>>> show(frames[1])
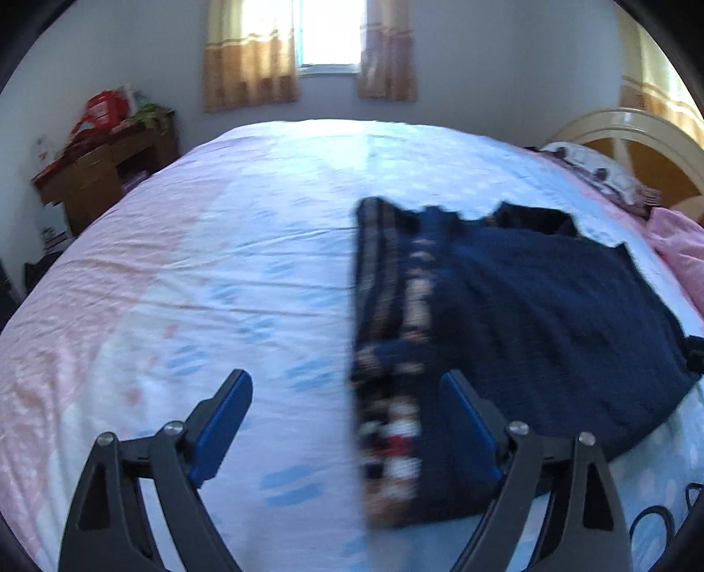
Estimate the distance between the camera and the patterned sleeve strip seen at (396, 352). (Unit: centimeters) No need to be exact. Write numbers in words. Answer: Fifteen centimetres
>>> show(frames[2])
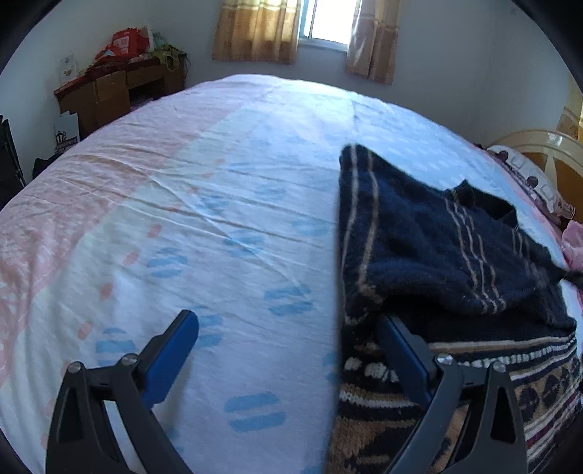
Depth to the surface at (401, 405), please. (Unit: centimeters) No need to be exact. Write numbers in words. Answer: Eight centimetres
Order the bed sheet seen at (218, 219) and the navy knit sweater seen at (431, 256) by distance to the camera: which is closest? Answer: The navy knit sweater
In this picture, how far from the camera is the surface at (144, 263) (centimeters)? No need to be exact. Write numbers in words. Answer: Thirteen centimetres
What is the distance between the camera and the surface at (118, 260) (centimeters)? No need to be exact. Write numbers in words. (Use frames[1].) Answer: Twenty-four centimetres
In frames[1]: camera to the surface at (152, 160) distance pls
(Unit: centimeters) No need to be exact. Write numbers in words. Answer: One hundred thirty-eight centimetres
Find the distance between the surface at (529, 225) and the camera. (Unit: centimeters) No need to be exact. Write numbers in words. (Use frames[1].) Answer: Twenty-seven centimetres
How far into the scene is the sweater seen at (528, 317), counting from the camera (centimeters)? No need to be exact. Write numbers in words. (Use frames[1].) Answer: Seventeen centimetres
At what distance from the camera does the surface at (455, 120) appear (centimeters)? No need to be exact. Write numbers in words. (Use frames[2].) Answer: One hundred forty-seven centimetres
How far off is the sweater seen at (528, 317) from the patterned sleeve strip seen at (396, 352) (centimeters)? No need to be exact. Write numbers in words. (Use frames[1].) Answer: Eleven centimetres
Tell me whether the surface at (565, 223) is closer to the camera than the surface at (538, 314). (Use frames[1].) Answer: No
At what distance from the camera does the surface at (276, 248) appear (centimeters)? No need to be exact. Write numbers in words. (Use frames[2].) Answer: Sixteen centimetres
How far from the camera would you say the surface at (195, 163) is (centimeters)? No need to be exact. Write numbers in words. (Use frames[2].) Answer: Twenty-three centimetres
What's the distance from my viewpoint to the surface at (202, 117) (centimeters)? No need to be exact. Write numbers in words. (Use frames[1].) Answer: One hundred fifty-one centimetres
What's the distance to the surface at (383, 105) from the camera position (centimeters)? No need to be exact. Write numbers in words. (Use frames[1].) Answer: One hundred fifty-five centimetres
